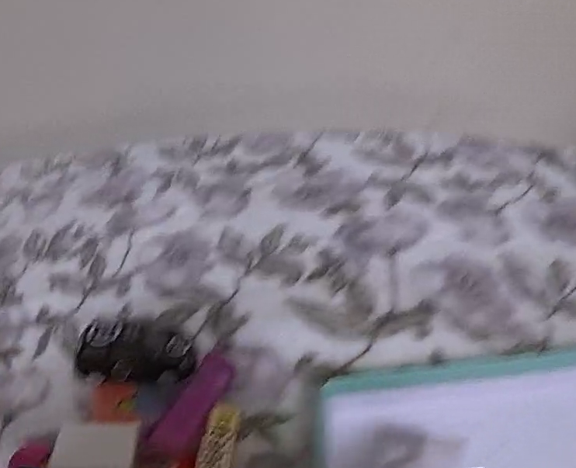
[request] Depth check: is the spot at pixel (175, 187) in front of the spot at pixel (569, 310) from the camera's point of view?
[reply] Nope.
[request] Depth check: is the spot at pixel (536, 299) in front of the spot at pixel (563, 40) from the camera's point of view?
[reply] Yep.
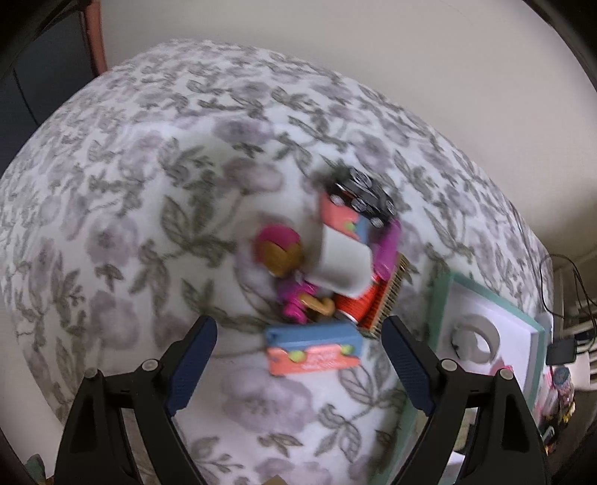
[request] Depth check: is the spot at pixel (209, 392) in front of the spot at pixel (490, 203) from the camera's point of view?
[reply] Yep.
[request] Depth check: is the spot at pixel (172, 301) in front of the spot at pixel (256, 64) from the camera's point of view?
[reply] Yep.
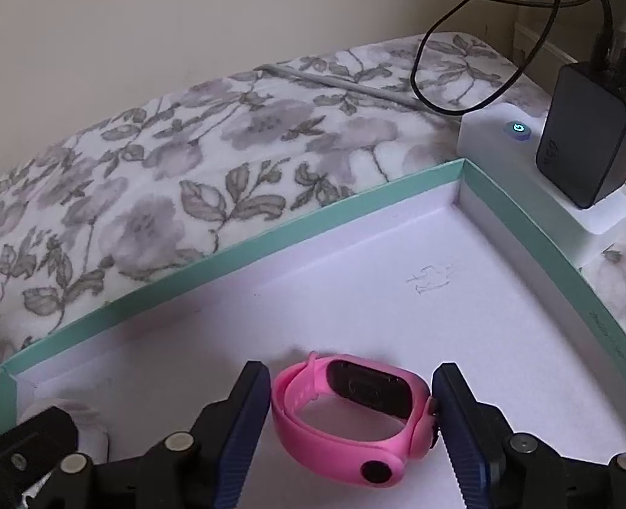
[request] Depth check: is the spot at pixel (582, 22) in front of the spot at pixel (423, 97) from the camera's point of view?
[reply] Nope.
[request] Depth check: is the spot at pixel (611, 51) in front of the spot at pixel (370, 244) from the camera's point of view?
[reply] Yep.
